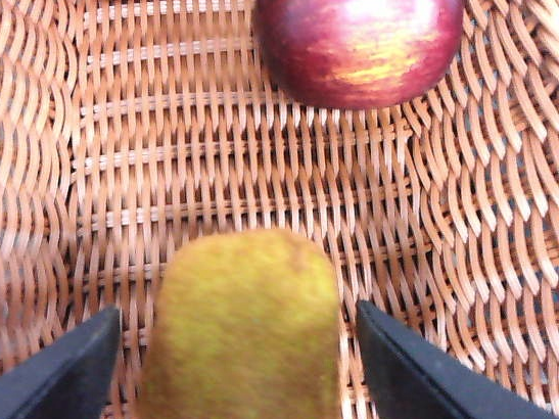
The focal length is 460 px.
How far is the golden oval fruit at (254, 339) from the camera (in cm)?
11.3
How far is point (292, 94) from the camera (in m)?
0.163
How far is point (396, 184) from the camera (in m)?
0.176
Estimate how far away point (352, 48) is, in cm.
13.7
